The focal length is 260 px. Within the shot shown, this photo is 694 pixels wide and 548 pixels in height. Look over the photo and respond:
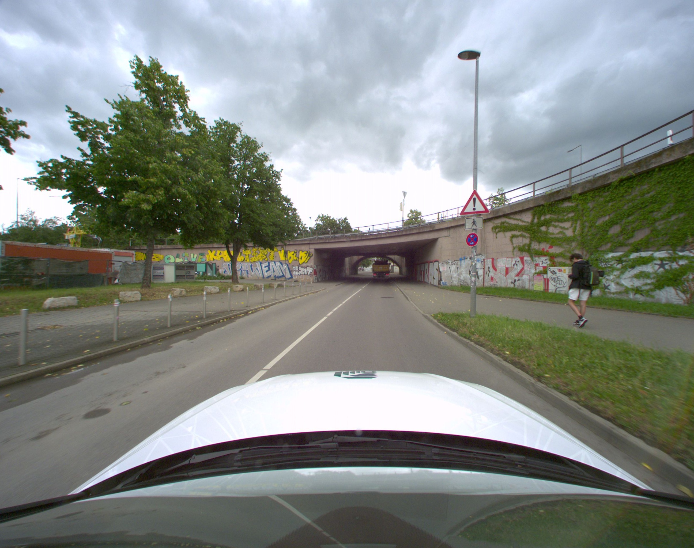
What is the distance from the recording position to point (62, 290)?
41.6 feet

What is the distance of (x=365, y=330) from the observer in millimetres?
7082

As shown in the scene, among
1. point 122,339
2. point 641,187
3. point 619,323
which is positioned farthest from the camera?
point 641,187

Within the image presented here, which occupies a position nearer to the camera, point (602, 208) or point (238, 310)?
point (238, 310)

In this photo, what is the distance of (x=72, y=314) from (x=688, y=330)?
1800 cm

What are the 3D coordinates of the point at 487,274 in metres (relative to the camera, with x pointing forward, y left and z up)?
(19.07, -9.98, -0.18)

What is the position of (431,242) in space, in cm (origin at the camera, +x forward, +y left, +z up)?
(2707, -830, 311)

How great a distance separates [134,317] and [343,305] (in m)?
7.92

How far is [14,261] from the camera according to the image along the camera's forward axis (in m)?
13.0

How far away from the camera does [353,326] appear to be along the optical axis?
24.9 ft

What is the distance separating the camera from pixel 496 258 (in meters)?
18.4

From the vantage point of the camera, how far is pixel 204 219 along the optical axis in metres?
15.1

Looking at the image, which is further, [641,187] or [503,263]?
[503,263]

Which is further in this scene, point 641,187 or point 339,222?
point 339,222

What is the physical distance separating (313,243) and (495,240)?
22181 millimetres

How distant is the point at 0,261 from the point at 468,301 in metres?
22.6

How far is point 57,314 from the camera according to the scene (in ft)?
30.0

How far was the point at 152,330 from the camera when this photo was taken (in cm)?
692

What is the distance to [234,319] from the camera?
30.7 ft

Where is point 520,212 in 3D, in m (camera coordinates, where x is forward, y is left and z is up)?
(16.69, -10.86, 3.83)

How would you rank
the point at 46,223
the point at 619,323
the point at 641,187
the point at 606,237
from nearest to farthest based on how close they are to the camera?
1. the point at 619,323
2. the point at 641,187
3. the point at 606,237
4. the point at 46,223

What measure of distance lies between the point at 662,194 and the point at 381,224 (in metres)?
20.7

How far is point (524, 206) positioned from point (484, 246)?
3.92 meters
